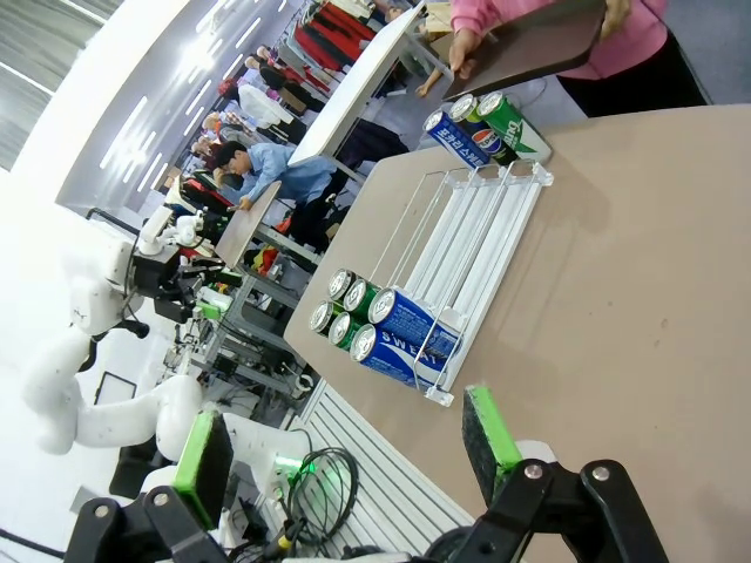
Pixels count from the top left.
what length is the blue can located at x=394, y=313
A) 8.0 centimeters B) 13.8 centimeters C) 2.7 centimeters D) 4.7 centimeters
B
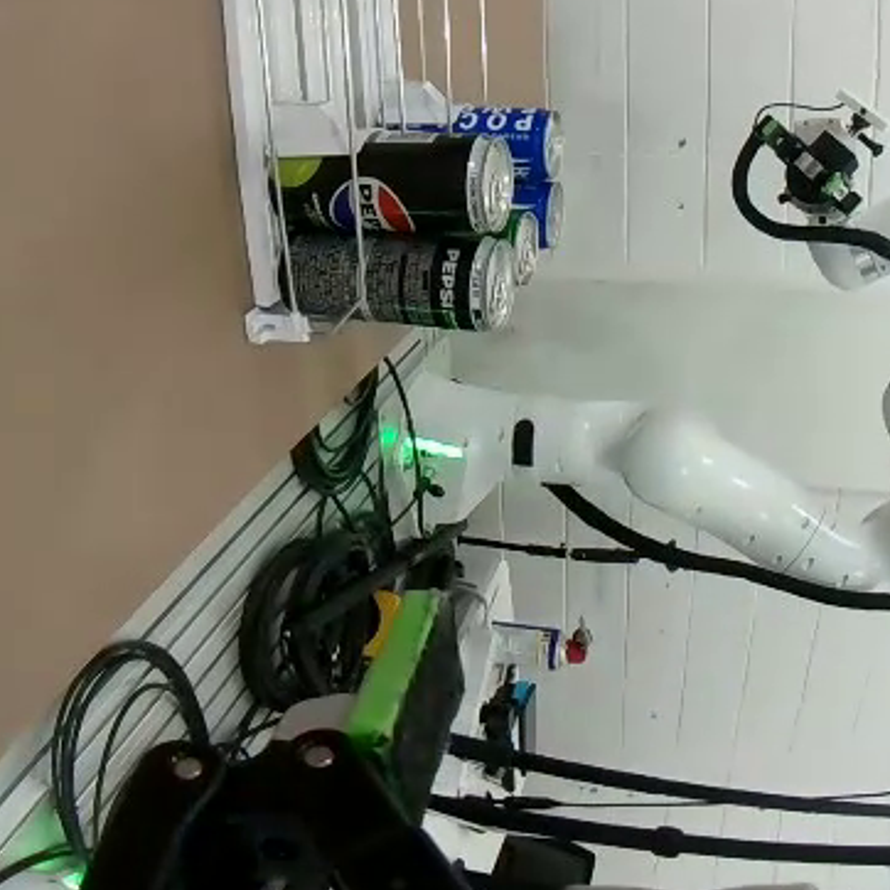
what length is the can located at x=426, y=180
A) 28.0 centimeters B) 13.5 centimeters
B
